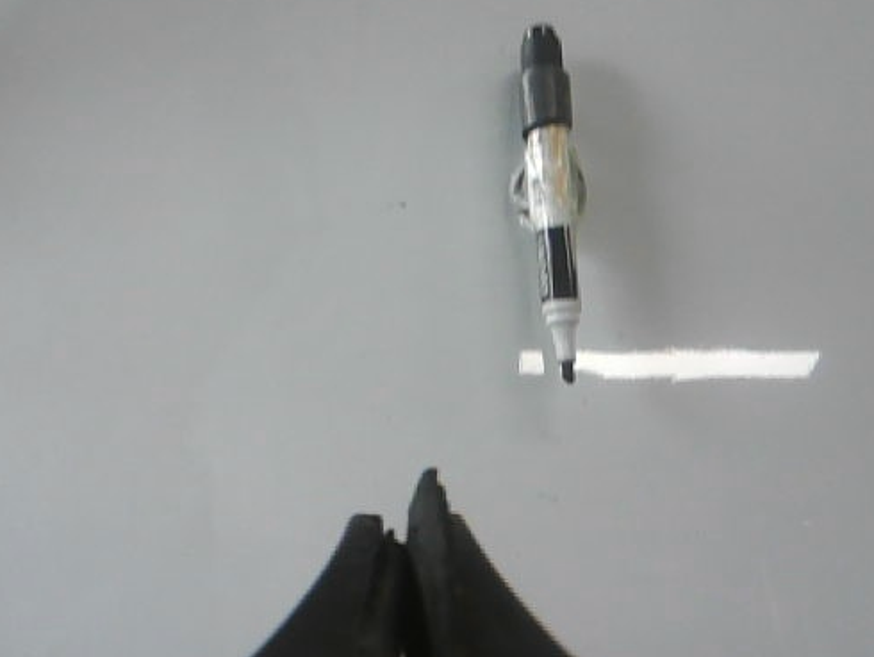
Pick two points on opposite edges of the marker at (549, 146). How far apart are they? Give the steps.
True size ≈ 11.8 cm
Edge pixels: (549, 25), (549, 327)
Apparent size = 327 - 25 = 302 px
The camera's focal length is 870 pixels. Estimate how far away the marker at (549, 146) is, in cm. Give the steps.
Depth = focal length × true size / apparent size = 870 × 11.8 / 302 = 34.0 cm
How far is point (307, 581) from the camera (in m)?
0.352
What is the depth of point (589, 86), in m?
0.362
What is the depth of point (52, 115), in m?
0.373
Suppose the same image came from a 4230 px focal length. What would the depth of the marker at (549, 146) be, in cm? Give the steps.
Depth = focal length × true size / apparent size = 4230 × 11.8 / 302 = 165.3 cm
